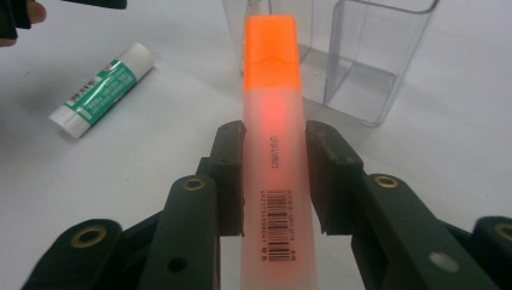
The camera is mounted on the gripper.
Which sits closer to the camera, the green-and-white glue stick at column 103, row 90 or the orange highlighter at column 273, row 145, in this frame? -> the orange highlighter
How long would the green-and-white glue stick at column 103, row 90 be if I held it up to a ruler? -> 98 millimeters
